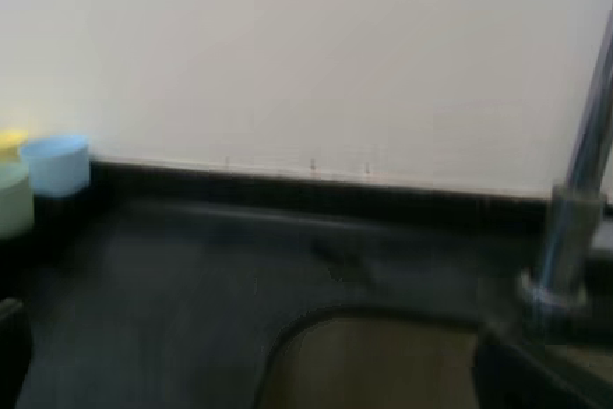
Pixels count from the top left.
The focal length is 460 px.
From the camera, how far is the faucet @ <553, 289>?
a) 7.6 inches
b) 14.4 inches
b) 14.4 inches
The faucet @ <553, 289> - right of the hand or not?
a) No
b) Yes
b) Yes
